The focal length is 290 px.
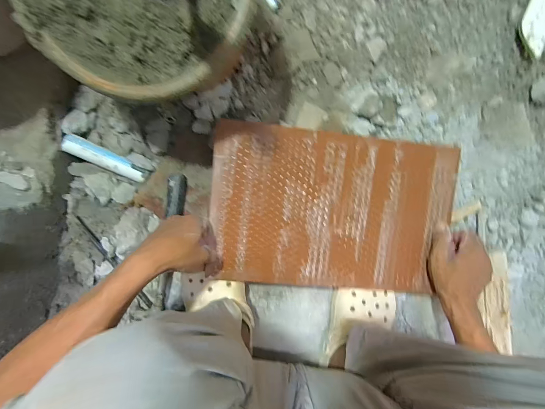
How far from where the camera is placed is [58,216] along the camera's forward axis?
1.681 ft

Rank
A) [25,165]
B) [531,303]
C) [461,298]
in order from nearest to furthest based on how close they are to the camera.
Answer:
[461,298] < [25,165] < [531,303]

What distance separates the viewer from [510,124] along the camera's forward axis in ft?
1.643

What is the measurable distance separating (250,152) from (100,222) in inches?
12.50

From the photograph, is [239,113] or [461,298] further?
[239,113]

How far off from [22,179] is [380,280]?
1.977 feet

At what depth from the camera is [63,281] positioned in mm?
534

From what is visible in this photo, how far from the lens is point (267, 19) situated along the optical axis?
1.673ft

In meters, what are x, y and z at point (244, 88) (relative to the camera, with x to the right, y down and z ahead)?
(-0.049, -0.205, 0.525)

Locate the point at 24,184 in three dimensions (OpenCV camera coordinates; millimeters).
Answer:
(-393, -31, 460)

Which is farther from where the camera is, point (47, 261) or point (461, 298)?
point (47, 261)

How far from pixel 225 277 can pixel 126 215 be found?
22.1 cm

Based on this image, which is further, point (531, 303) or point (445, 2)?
point (531, 303)

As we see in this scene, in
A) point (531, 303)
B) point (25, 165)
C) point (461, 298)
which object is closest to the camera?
point (461, 298)

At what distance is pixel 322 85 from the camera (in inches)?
20.86

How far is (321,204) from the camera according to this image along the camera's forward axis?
46.5 centimetres

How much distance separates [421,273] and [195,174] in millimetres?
431

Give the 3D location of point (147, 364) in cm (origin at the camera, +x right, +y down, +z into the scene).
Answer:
(-5.9, 7.6, 13.3)

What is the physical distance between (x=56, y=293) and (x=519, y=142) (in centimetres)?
87.3

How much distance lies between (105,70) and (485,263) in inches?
23.28

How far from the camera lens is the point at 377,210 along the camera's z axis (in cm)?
47.8

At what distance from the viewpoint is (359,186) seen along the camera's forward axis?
0.470 metres

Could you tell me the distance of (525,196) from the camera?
0.522m
